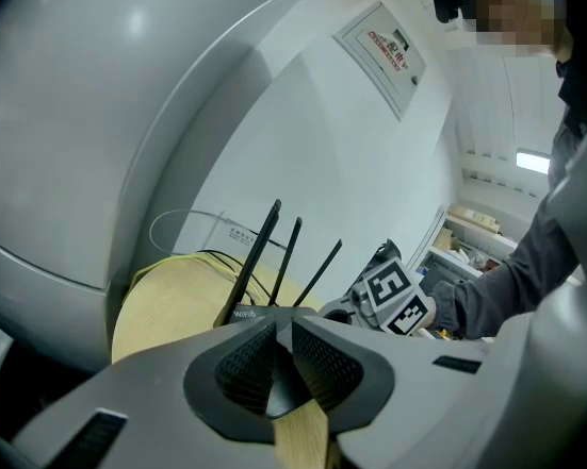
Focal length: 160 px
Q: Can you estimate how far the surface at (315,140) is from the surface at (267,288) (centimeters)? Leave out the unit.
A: 51.6
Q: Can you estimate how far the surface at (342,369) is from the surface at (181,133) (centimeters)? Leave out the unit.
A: 74.7
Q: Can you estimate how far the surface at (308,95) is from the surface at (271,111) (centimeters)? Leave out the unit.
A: 14.8
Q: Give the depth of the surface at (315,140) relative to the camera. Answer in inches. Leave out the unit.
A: 20.3
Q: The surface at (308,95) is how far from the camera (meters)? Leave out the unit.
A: 0.440
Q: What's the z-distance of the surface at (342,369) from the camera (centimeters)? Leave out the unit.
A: 5.7
